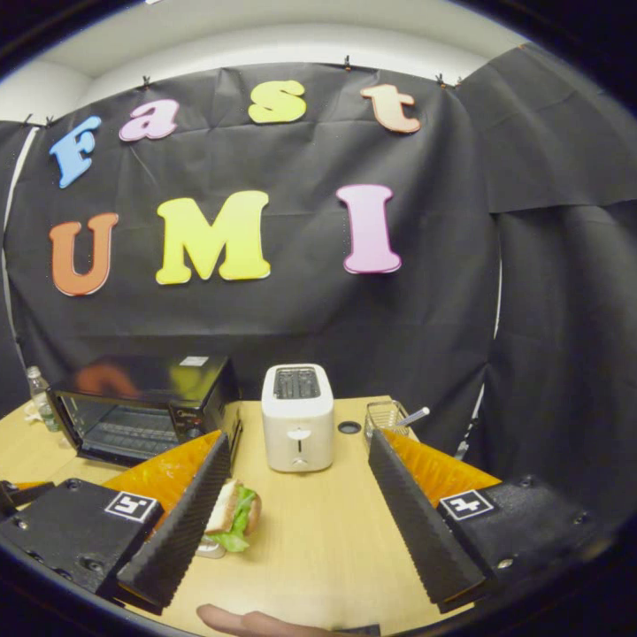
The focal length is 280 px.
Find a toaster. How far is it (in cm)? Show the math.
Location: (296, 418)
Endpoints: (262, 419), (333, 417)
Size in pixels = √((333 − 262)² + (419 − 417)²) = 71 px
True size ≈ 11.8 cm
Depth = focal length × true size / size in pixels = 280 × 11.8 / 71 = 46.5 cm
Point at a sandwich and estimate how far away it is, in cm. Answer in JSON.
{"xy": [232, 517], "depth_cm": 23.9}
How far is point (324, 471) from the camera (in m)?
0.475
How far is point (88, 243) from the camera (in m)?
0.741
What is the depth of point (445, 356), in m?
0.796
